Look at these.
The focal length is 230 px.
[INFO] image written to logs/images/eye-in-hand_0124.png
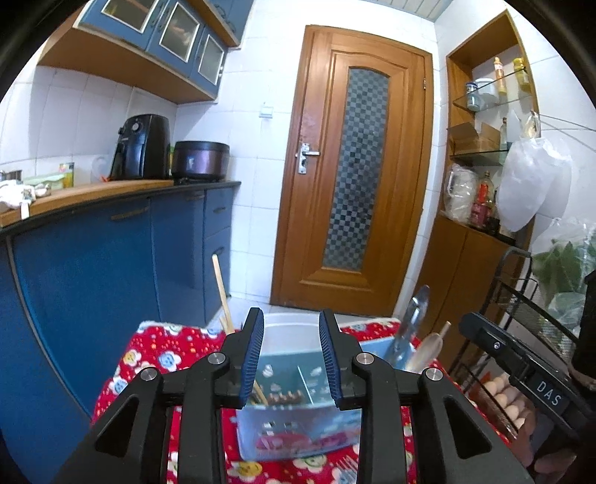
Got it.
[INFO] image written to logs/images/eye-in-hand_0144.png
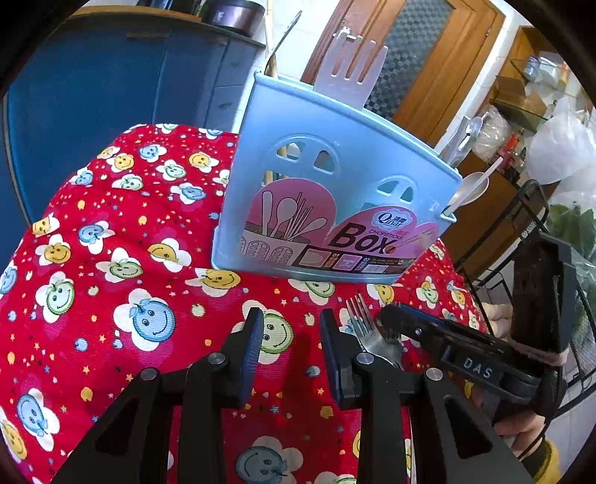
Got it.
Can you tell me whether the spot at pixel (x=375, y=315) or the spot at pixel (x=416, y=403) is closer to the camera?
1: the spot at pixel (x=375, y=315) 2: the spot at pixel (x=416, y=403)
2
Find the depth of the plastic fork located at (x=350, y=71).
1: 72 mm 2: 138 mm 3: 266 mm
1
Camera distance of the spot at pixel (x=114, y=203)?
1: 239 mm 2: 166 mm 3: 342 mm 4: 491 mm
2
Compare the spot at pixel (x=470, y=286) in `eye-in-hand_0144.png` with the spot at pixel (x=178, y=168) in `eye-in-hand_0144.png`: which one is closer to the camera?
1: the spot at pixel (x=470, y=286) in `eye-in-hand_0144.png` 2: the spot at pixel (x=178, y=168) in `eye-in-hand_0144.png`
2
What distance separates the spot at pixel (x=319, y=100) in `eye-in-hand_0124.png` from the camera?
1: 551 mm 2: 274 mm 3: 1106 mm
3
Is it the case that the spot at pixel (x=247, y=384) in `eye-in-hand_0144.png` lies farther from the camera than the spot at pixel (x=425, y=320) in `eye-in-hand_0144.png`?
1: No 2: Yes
1
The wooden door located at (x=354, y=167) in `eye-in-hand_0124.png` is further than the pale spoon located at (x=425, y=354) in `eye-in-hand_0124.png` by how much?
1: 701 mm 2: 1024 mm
2
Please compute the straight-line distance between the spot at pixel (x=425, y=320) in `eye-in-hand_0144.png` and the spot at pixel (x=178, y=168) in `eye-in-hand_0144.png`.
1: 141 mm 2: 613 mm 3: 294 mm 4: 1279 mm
3
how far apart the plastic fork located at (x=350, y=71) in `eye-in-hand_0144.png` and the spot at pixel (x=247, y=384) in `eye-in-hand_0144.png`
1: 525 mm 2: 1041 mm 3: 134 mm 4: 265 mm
3
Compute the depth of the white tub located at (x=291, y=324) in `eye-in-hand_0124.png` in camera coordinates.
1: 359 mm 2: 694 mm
1
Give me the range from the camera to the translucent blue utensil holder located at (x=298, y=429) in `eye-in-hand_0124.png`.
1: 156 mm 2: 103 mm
1
